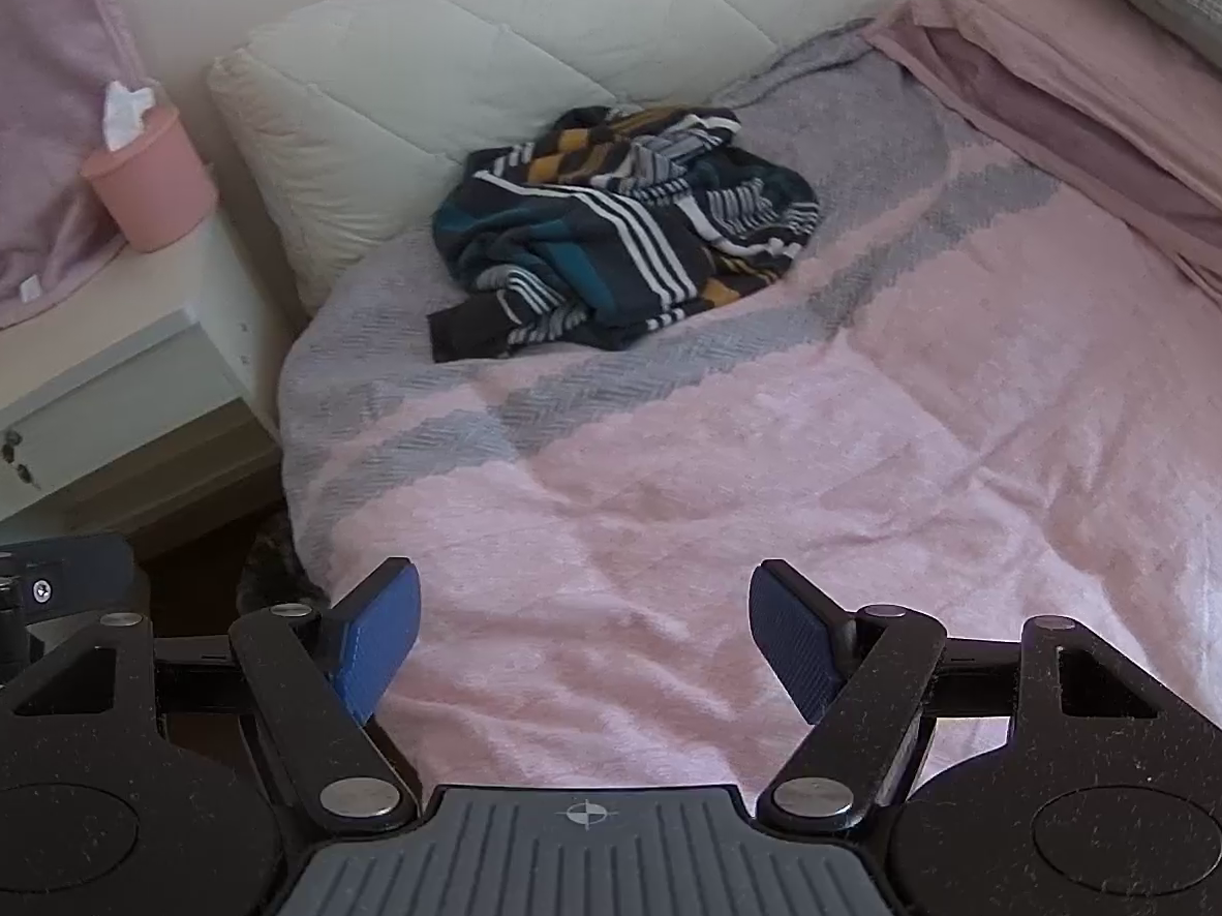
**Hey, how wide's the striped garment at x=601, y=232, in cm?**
It measures about 38.4 cm.

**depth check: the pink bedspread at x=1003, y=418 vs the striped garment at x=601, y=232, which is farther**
The striped garment lies farther out.

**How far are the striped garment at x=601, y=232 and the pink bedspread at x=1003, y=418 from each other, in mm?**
About 384 mm apart.

